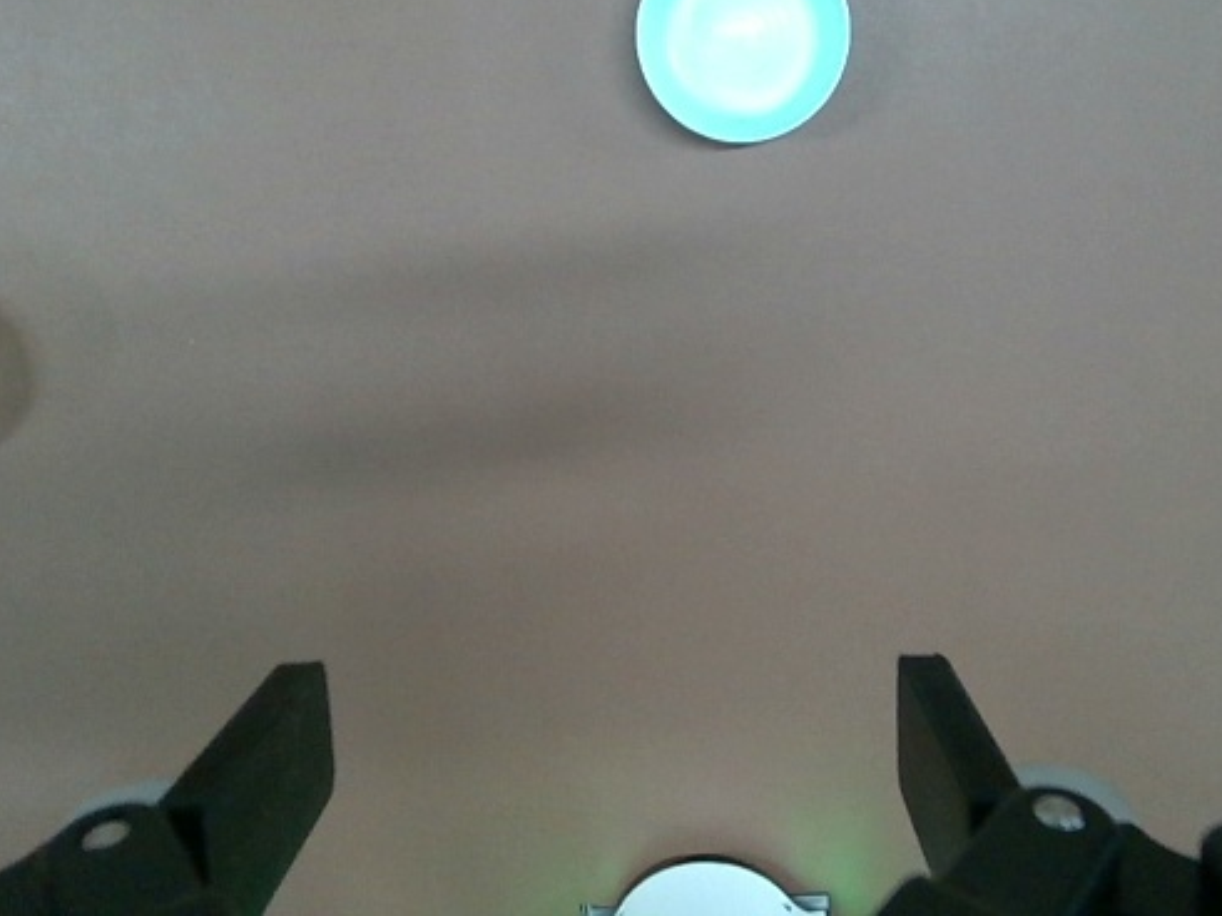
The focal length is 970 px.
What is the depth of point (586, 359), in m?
0.63
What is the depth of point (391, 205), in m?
0.61
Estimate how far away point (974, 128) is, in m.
0.59
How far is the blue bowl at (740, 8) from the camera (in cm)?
56.1
